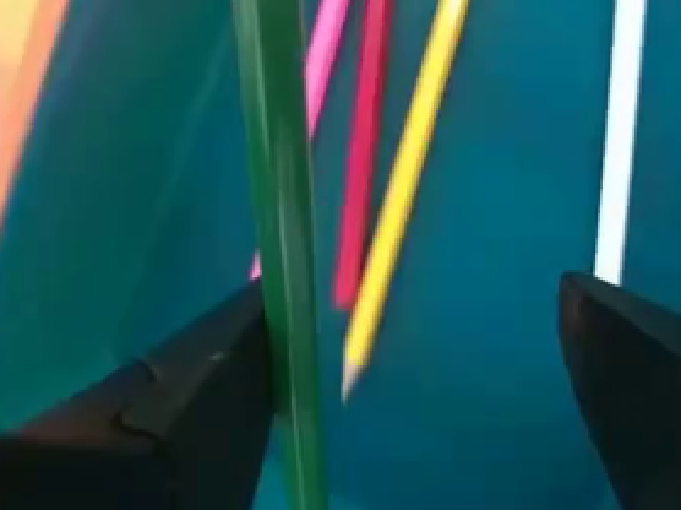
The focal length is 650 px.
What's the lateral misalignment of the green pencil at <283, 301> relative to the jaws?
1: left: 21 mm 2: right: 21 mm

1

